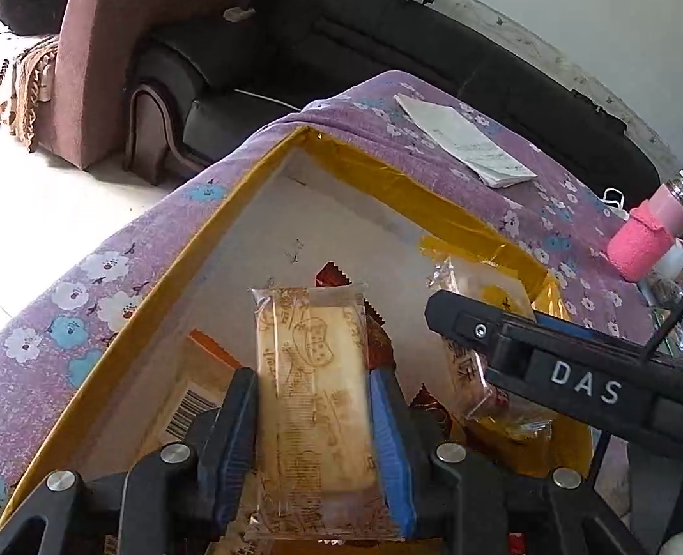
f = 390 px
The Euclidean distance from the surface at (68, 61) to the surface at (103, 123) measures 10 inches.
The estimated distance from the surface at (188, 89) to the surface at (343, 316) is 45 inches.
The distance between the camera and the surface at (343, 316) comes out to 5 inches.
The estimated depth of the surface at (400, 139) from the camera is 15 inches.
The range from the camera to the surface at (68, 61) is 34 inches.
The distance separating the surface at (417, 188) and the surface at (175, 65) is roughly 42 inches.
